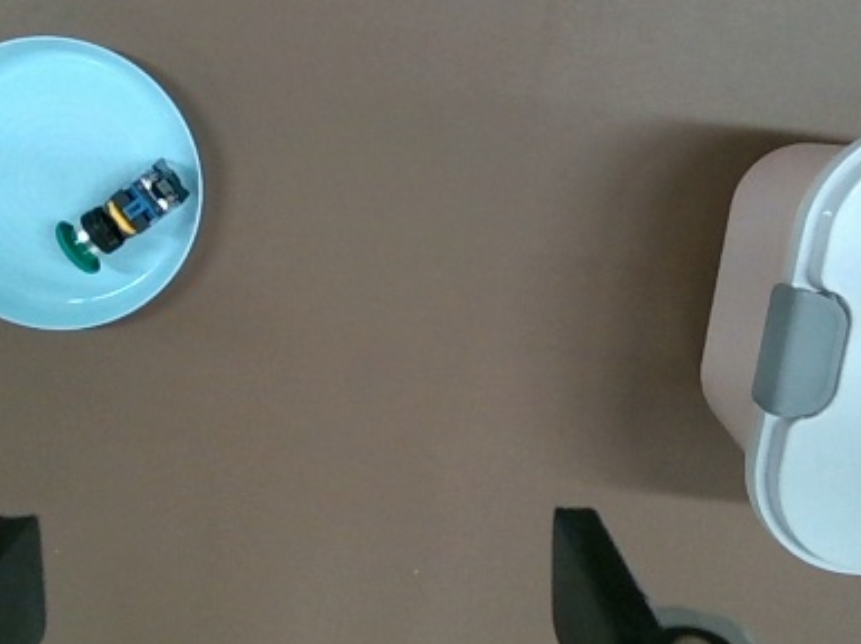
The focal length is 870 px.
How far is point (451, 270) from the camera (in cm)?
56.7
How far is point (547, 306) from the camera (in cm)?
57.2
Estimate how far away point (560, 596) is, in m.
0.144
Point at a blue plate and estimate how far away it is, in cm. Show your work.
Pixel: (41, 123)
Edge pixels: (53, 38), (53, 328)
Apparent size = 328 - 38 = 290 px
Real size ~ 18.4 cm
Depth = focal length * real size / apparent size = 870 * 18.4 / 290 = 55.2 cm
